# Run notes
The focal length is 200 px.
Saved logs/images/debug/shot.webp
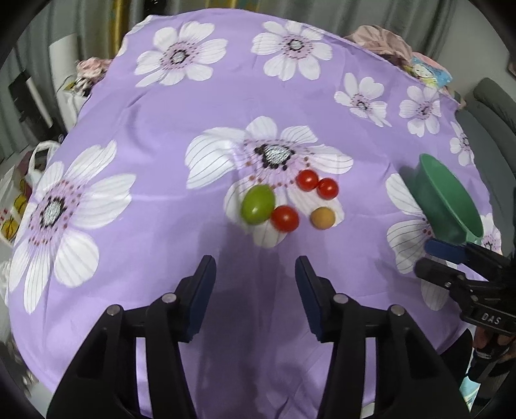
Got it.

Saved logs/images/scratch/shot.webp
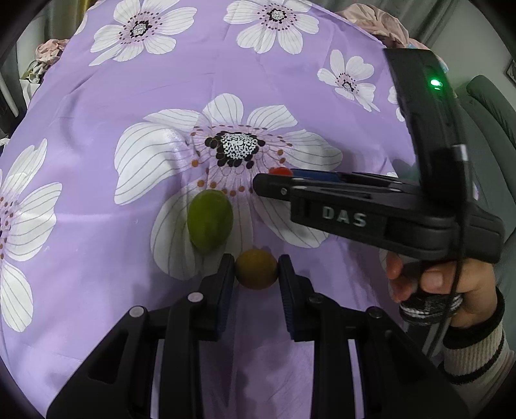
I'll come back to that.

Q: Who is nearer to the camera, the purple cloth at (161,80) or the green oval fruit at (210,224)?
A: The green oval fruit
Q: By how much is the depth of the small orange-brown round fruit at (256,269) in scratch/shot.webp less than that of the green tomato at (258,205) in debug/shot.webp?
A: 77 mm
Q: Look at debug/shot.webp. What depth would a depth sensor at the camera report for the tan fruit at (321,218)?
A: 203 mm
